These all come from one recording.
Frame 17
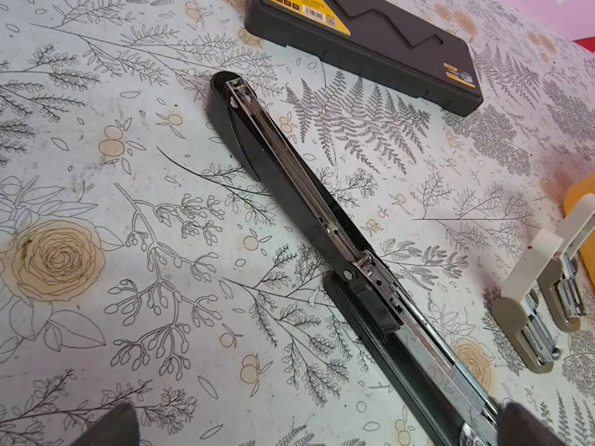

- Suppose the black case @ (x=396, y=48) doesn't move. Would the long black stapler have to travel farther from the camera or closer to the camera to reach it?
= farther
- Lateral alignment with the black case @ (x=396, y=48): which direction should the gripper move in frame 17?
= right
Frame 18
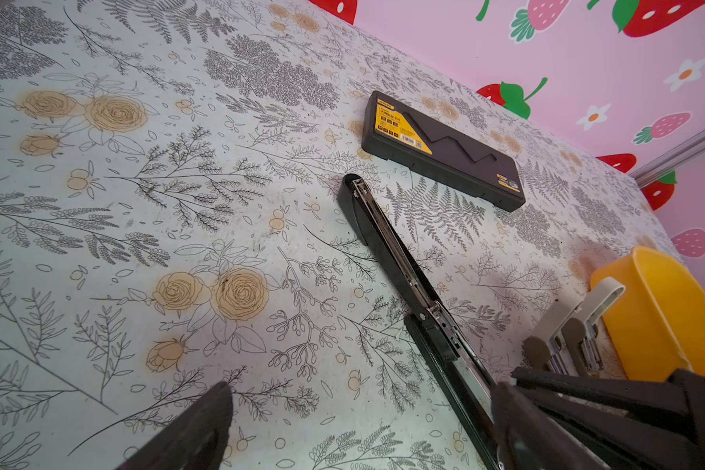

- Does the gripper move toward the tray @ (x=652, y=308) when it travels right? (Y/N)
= Y
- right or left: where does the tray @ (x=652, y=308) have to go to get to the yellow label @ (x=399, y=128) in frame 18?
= left
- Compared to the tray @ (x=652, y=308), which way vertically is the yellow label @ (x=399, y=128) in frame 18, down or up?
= up
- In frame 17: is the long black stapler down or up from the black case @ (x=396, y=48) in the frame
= down
